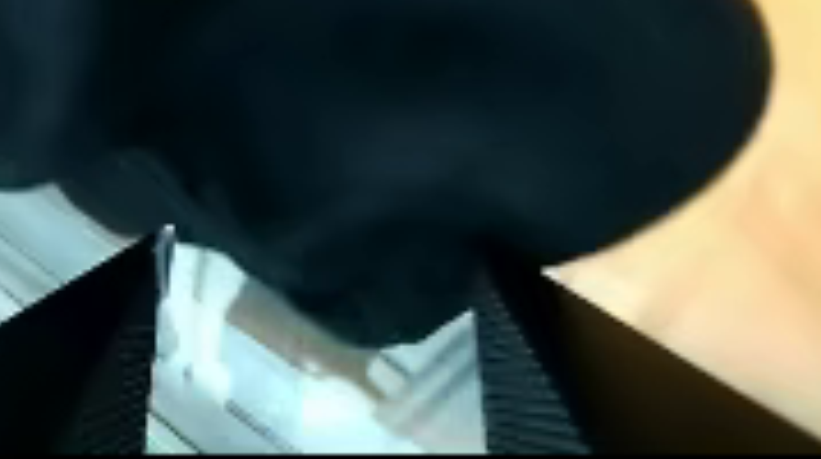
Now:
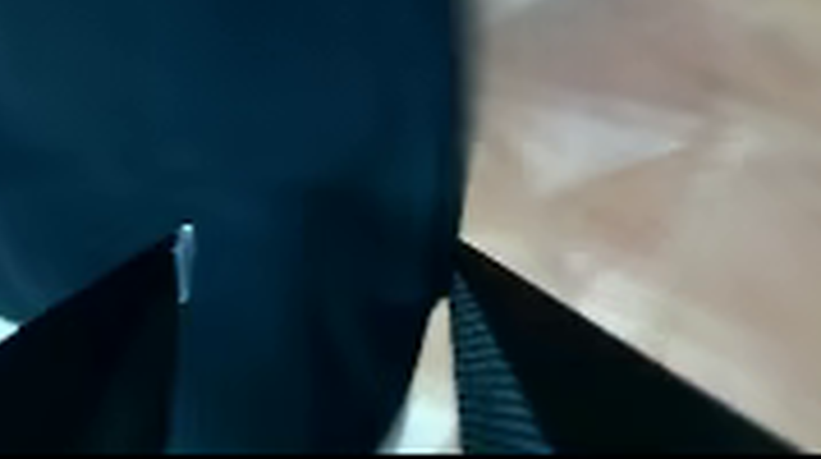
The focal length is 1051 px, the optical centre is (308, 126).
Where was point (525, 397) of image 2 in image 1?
on the gripper
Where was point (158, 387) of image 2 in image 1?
on the gripper
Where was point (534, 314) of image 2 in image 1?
on the gripper
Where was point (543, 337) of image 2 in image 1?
on the gripper
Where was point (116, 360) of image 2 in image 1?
on the gripper
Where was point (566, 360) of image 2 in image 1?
on the gripper
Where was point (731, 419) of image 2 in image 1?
on the gripper
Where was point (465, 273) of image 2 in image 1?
on the gripper
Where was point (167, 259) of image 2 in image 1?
on the gripper
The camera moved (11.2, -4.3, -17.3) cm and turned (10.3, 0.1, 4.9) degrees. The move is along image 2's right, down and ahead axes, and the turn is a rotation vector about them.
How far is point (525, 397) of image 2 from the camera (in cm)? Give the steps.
Match in image 1: it moves with the camera, so can't triangulate
Depth ≈ 15.0 cm
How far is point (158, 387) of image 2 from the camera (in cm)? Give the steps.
Match in image 1: it moves with the camera, so can't triangulate
Depth ≈ 17.6 cm
